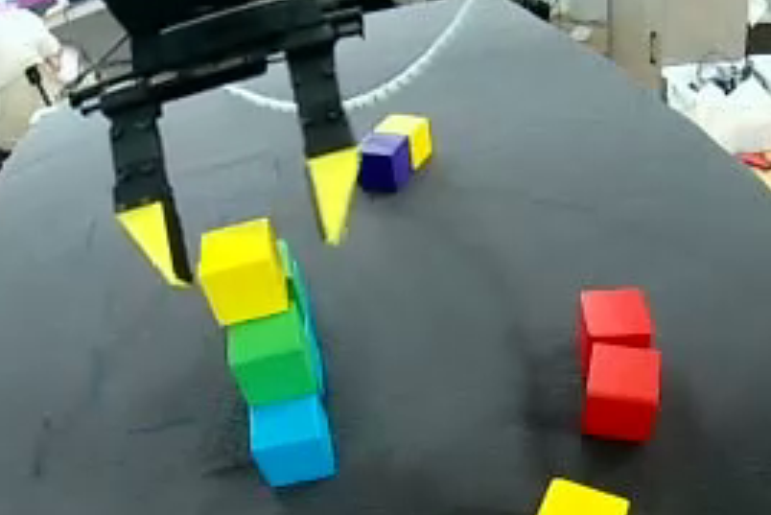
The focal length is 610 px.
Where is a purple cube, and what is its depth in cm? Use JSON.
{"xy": [386, 168], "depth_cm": 40.5}
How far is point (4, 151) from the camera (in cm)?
190.8
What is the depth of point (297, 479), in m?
0.26
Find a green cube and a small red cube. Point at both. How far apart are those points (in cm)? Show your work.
Green cube: at (266, 349), depth ≈ 24.1 cm
Small red cube: at (622, 375), depth ≈ 23.9 cm
Difference across the image ≈ 14.8 cm
Depth difference = 24.1 - 23.9 = 0.2 cm
Total distance = √(difference across the image² + depth difference²) = √(14.8² + 0.2²) = 14.8 cm
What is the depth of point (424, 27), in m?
0.68
